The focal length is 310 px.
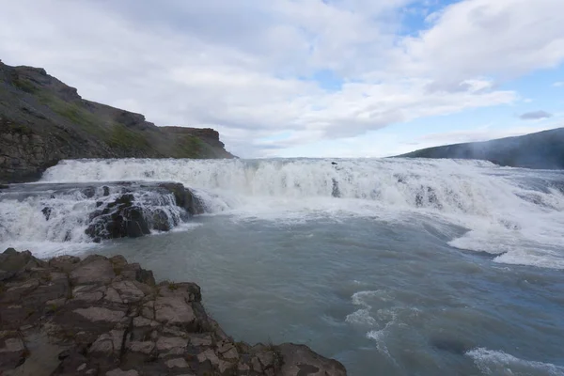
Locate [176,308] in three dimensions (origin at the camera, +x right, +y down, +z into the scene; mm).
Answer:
(-1514, 1729, 4379)

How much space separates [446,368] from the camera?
4.38 meters

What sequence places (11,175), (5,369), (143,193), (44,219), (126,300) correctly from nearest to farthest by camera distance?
1. (5,369)
2. (126,300)
3. (44,219)
4. (143,193)
5. (11,175)

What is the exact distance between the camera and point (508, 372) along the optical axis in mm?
4344

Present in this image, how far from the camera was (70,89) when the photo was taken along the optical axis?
53656 millimetres

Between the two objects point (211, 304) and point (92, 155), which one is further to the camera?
point (92, 155)

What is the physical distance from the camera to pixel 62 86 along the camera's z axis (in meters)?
52.8

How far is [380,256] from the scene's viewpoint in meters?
9.38

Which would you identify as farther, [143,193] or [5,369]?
[143,193]

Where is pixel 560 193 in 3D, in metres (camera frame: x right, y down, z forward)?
(18.32, 0.34, 20.11)

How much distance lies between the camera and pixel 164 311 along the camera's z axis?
4266 millimetres

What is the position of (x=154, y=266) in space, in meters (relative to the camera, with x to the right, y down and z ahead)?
(-3.50, 2.16, 8.41)

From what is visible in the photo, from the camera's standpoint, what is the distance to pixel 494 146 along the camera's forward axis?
2387 inches

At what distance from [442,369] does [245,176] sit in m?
18.4

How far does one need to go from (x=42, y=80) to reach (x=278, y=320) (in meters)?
63.2

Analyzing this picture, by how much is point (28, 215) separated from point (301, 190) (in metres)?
14.4

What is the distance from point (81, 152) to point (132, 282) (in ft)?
97.2

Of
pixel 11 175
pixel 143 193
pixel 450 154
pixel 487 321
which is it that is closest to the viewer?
pixel 487 321

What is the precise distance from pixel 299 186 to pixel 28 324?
17.9 meters

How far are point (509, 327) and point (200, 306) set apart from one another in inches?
216

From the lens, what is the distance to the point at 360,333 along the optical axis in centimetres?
520

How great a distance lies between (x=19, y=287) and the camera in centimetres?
455
